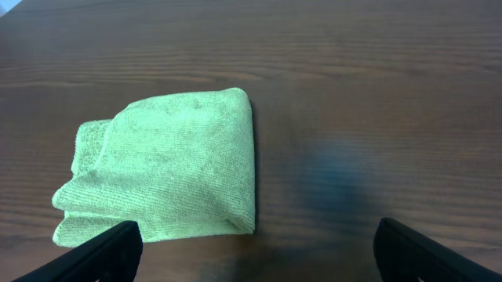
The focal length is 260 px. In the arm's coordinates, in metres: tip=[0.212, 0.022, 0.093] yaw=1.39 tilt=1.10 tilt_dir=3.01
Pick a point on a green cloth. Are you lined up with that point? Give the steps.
Green cloth: at (162, 167)
Spot straight below the gripper: (264, 276)
Gap right in the image ≈ -0.072 m
Gap up in the image ≈ 0.068 m
Image right, in the arm's axes = (cos(yaw), sin(yaw)) = (cos(1.39), sin(1.39)) = (0.180, 0.984)
Image up, in the arm's axes = (-sin(yaw), cos(yaw)) = (-0.984, 0.180)
Move = gap right * image right + gap up * image up = -0.072 * (0.180, 0.984) + 0.068 * (-0.984, 0.180) = (-0.080, -0.059) m
Goal = tip + move = (0.212, 0.022) + (-0.080, -0.059) = (0.132, -0.037) m
Distance to move = sqrt((-0.080)^2 + (-0.059)^2) = 0.099 m
Lined up (within 0.02 m)? 0.099 >= 0.02, so no
